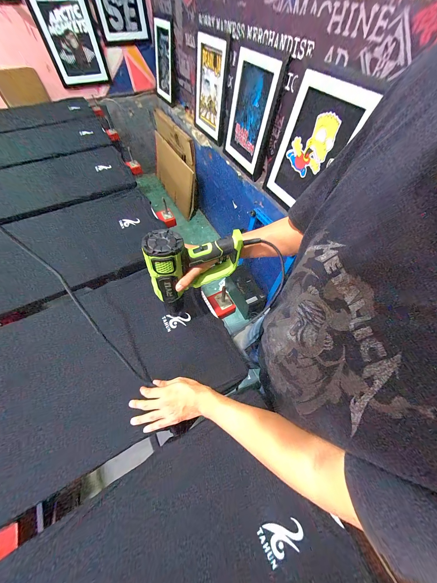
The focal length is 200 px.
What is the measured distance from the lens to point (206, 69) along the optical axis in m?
1.364

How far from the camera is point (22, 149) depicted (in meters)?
1.427

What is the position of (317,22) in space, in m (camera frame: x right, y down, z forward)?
(0.349, -0.945, 0.709)

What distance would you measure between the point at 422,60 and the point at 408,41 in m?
0.076

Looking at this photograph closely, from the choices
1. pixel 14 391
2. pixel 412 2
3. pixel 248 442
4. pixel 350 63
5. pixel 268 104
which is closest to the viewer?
pixel 248 442

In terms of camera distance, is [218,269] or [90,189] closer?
[218,269]

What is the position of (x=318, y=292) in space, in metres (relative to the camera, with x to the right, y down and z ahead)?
(0.126, 0.001, 0.254)

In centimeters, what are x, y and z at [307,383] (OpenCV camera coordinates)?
(12.0, 12.5, 27.2)

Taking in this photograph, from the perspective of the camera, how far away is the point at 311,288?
0.875 feet

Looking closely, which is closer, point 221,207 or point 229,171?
point 229,171

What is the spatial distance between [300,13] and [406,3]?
0.401m

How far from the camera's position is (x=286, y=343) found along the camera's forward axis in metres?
0.326

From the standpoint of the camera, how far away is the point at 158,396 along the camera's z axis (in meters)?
0.460

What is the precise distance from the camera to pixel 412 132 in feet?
1.947

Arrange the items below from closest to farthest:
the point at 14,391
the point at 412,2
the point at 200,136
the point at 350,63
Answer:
the point at 14,391, the point at 412,2, the point at 350,63, the point at 200,136

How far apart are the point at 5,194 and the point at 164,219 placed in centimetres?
99.2

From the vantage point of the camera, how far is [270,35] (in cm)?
90.5

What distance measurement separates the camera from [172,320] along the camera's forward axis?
1.975ft

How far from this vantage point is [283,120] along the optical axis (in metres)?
0.972

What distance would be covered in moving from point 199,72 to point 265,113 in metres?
0.798

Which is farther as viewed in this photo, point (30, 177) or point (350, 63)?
point (30, 177)

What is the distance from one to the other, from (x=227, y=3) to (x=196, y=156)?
81.6 cm

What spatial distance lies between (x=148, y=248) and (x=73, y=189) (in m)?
1.447
